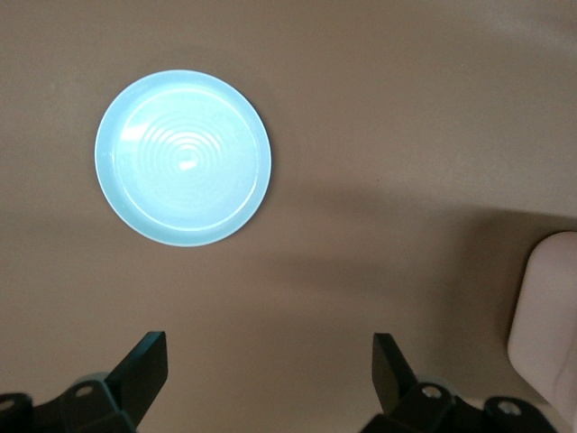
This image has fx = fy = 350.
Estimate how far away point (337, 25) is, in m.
0.38
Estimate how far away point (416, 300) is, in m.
0.44
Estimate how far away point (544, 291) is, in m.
0.39
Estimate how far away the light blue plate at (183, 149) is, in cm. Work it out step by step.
Real size ≈ 18.6 cm
Edge pixels: (183, 70), (183, 245)
Size in the image = 245 - 70 = 175 px
Distance = focal length · real size / size in the image = 350 · 18.6 / 175 = 37.2 cm
